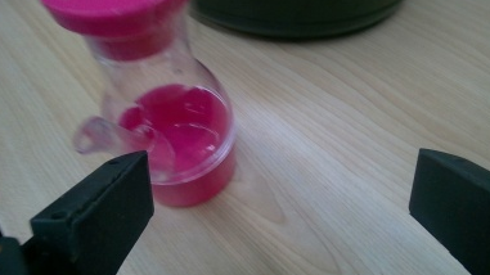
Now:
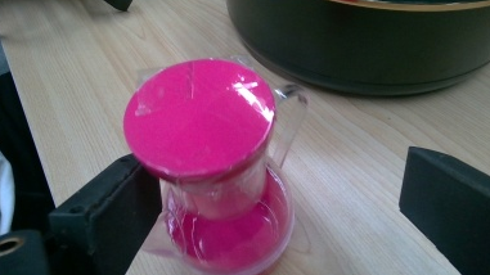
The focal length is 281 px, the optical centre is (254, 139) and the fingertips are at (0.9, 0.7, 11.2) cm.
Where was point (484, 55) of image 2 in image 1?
out of view
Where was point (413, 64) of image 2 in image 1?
out of view
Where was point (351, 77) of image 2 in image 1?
[274, 18]
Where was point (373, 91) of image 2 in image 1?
[297, 32]
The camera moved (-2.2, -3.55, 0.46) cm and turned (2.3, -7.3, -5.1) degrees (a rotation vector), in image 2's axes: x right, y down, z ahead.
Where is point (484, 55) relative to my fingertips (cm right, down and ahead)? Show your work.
In image 1: out of view, so can't triangulate
Depth by eye ≈ 20.3 cm
Right of the camera ≈ 16.8 cm
Down from the camera ≈ -6.1 cm
From the fingertips = (right, down, depth) − fingertips = (16.8, -6.1, 20.3) − (0.9, 0.7, 11.2) = (15.9, -6.8, 9.1) cm
Is that point where the fingertips would close? no
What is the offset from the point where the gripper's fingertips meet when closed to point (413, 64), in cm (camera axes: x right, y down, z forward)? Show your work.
In image 1: out of view, so can't triangulate
Depth by eye ≈ 19.2 cm
Right of the camera ≈ 11.0 cm
Down from the camera ≈ -5.2 cm
From the fingertips = (right, down, depth) − fingertips = (11.0, -5.2, 19.2) − (0.9, 0.7, 11.2) = (10.1, -5.9, 8.0) cm
Is that point where the fingertips would close? no
